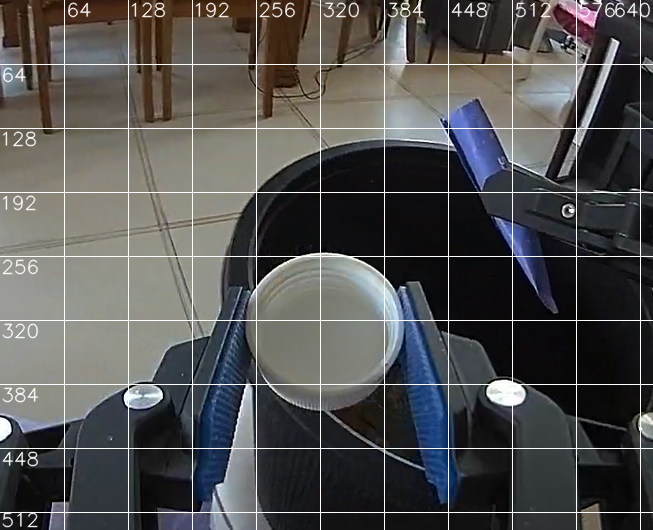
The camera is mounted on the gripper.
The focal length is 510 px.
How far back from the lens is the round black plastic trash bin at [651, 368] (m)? 0.26 metres
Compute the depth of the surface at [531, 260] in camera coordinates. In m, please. 0.20 metres
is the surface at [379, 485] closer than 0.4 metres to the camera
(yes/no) yes
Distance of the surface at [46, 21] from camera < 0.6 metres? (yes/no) no
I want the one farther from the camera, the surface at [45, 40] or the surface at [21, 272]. the surface at [45, 40]
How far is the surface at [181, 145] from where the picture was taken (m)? 1.60 metres
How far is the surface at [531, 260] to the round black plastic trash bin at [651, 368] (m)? 0.14 metres
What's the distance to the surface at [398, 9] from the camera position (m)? 2.83 metres
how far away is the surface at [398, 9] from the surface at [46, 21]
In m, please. 2.17 metres
